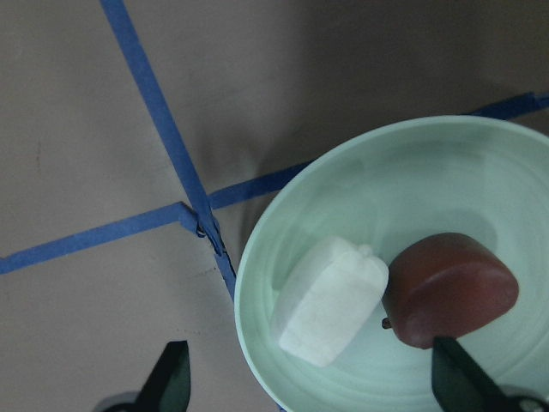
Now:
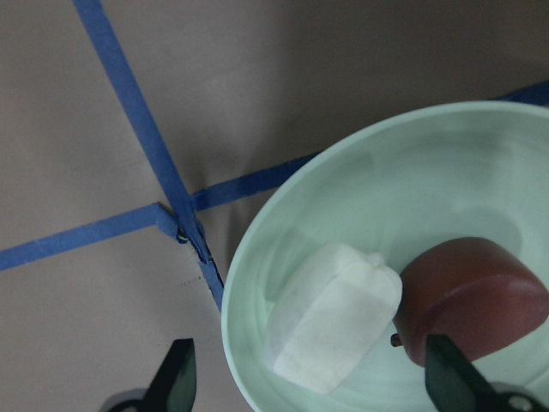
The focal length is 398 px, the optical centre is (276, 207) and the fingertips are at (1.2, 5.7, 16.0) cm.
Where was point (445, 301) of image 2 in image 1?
[425, 286]
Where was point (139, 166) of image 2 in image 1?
[165, 171]
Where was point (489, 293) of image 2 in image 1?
[463, 279]
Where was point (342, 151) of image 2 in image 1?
[338, 155]
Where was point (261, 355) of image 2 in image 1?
[268, 338]
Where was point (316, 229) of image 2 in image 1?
[316, 225]
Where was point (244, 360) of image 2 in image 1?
[253, 342]
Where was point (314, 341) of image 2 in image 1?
[314, 319]
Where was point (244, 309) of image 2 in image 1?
[254, 296]
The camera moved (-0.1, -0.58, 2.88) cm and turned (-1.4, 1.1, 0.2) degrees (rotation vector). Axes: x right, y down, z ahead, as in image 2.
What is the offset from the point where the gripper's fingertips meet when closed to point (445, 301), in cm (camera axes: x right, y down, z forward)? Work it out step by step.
Match in image 1: (425, 286)
Lens distortion: small
Corrected for the turn = (425, 286) rotated by (1.4, -1.1, -0.2) degrees = (416, 275)
Shift in x = 416 - 445 = -29 px
Pixels from centre = 416 - 276 = 140 px
Depth = (focal length · move right - pixels from centre · move ahead) / shift = (398 · (-0.1) - 140 · 2.88) / (-29) = (-39.8 - 403.2) / (-29) = -443 / (-29) = 15.3 cm
Right of the camera = (x - centre x) · depth / focal length = (445 - 276) · 15.3 / 398 = 6.5 cm
Down from the camera = (y - centre y) · depth / focal length = (301 - 207) · 15.3 / 398 = 3.6 cm
Offset = (right, down, depth) - fingertips = (6.5, 3.6, 15.3) - (1.2, 5.7, 16.0) = (5.3, -2.1, -0.7) cm
Between the fingers? no
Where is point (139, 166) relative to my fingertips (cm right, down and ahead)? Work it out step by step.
Match in image 1: (165, 171)
Lens distortion: small
Corrected for the turn = (165, 171) rotated by (1.4, -1.1, -0.2) degrees = (156, 161)
Shift in x = 156 - 139 = 17 px
Pixels from centre = 156 - 276 = -120 px
Depth = (focal length · move right - pixels from centre · move ahead) / shift = (398 · (-0.1) - (-120) · 2.88) / 17 = (-39.8 - (-345.6)) / 17 = 305.8 / 17 = 18.0 cm
Right of the camera = (x - centre x) · depth / focal length = (139 - 276) · 18.0 / 398 = -6.2 cm
Down from the camera = (y - centre y) · depth / focal length = (166 - 207) · 18.0 / 398 = -1.9 cm
Offset = (right, down, depth) - fingertips = (-6.2, -1.9, 18.0) - (1.2, 5.7, 16.0) = (-7.4, -7.6, 2.0) cm
Between the fingers? no
